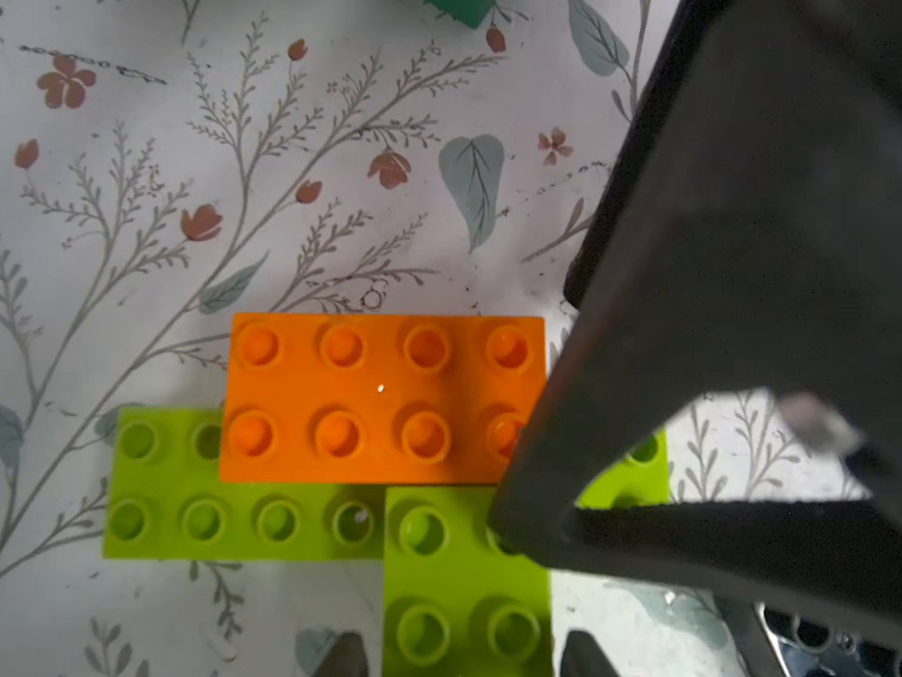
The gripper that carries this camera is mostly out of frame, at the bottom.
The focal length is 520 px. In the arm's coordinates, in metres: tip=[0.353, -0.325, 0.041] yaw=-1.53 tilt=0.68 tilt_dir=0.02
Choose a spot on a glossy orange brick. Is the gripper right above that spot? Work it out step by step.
Glossy orange brick: pixel (385, 394)
Where the gripper would land: (472, 657)
Gap right in the image ≈ -0.016 m
Gap up in the image ≈ 0.045 m
Image right, in the arm's axes = (cos(yaw), sin(yaw)) = (cos(-1.53), sin(-1.53)) = (0.041, -0.999)
Image up, in the arm's axes = (-sin(yaw), cos(yaw)) = (0.999, 0.041)
Move = gap right × image right + gap up × image up = -0.016 × (0.041, -0.999) + 0.045 × (0.999, 0.041) = (0.044, 0.018) m
New position = tip + move = (0.353, -0.325) + (0.044, 0.018) = (0.397, -0.307) m
Distance to move = √(0.044² + 0.018²) = 0.048 m
Lined up (within 0.02 m)? 0.048 ≥ 0.02, so no
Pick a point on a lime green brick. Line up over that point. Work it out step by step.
Lime green brick: pixel (463, 629)
Where the gripper would land: (472, 657)
Gap right in the image ≈ -0.002 m
Gap up in the image ≈ 0.006 m
Image right, in the arm's axes = (cos(yaw), sin(yaw)) = (cos(-1.53), sin(-1.53)) = (0.041, -0.999)
Image up, in the arm's axes = (-sin(yaw), cos(yaw)) = (0.999, 0.041)
Move = gap right × image right + gap up × image up = -0.002 × (0.041, -0.999) + 0.006 × (0.999, 0.041) = (0.006, 0.002) m
New position = tip + move = (0.353, -0.325) + (0.006, 0.002) = (0.359, -0.323) m
Distance to move = √(0.006² + 0.002²) = 0.006 m
Lined up before moving (within 0.02 m)? 0.006 < 0.02, so yes
